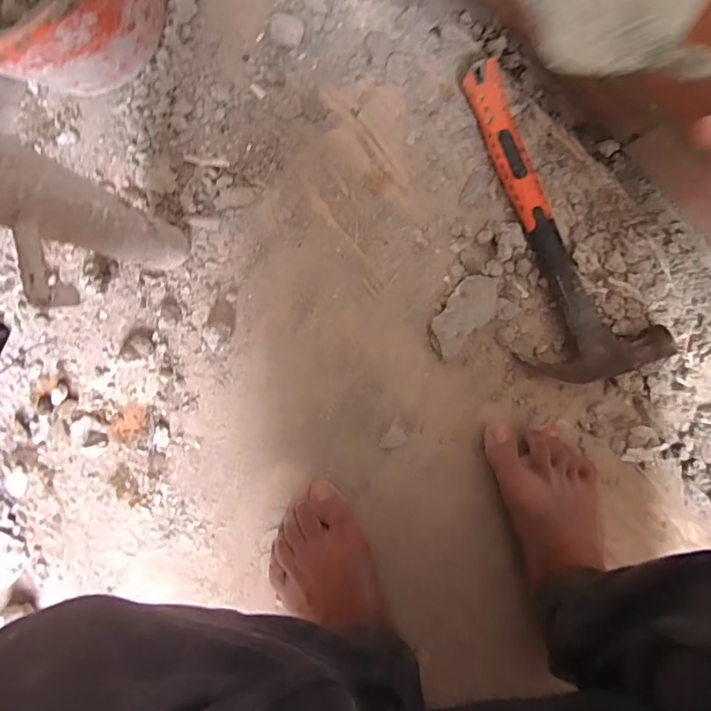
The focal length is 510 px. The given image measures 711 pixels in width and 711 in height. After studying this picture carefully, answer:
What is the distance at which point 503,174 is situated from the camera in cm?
46.1

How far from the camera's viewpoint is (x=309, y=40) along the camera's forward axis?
462mm

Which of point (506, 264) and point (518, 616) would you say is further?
point (518, 616)

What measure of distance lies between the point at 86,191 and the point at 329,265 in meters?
0.253

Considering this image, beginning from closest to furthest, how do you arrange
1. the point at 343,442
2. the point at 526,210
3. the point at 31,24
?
the point at 31,24
the point at 526,210
the point at 343,442

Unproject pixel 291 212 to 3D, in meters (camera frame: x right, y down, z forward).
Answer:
(-0.064, -0.146, 0.488)

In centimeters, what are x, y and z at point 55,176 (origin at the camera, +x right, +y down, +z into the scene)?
(-15.5, -9.3, 24.1)

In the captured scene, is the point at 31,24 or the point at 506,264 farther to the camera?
the point at 506,264

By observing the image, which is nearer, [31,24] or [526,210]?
[31,24]

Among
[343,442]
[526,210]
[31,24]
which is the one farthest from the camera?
[343,442]

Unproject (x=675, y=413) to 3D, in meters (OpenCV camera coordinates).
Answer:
(0.298, 0.047, 0.509)

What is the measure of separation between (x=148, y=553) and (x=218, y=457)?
117 millimetres

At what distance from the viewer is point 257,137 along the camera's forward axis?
0.476 metres

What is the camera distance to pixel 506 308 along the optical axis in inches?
19.38

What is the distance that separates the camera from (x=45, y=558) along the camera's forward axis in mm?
539

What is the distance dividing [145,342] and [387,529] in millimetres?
296

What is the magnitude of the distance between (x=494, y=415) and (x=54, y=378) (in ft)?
1.442

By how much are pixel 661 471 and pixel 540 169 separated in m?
0.303

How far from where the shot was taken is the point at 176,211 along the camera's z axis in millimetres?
482

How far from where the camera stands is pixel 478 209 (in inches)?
18.91

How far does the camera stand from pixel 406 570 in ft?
1.767

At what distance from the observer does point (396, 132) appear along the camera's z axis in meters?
0.474

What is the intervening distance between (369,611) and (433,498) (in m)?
0.111
